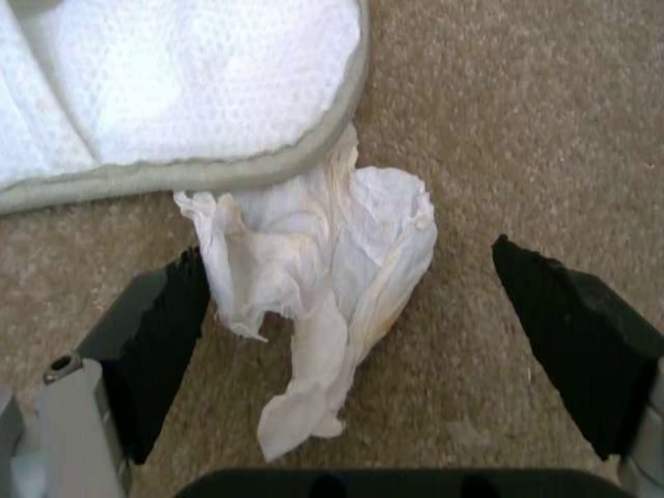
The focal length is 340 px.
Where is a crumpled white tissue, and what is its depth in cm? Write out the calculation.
Pixel: (325, 277)
Edge pixels: (222, 322), (434, 249)
Span in the image = √((434 − 222)² + (322 − 249)²) = 224 px
Physical span ≈ 7.9 cm
Depth = focal length × physical span ÷ span in the image = 340 × 7.9 ÷ 224 = 12.0 cm
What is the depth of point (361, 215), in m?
0.132
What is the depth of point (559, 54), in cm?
17.4
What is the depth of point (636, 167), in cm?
15.9
